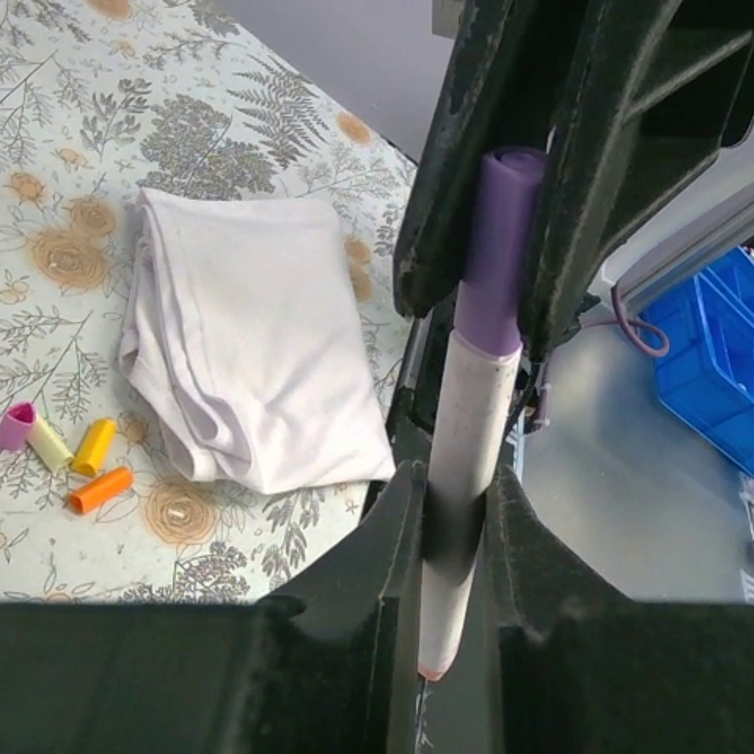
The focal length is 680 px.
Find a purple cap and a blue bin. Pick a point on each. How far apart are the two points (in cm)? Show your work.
Purple cap: pixel (514, 164), depth ≈ 9.6 cm
Blue bin: pixel (742, 391), depth ≈ 79.1 cm
Difference across the image ≈ 32.1 cm
Depth difference = 79.1 - 9.6 = 69.5 cm
Straight-line distance = sqrt(difference across the image^2 + depth difference^2) = sqrt(32.1^2 + 69.5^2) = 76.6 cm
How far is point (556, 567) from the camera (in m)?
0.085
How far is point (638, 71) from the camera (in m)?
0.090
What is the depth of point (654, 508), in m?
0.706
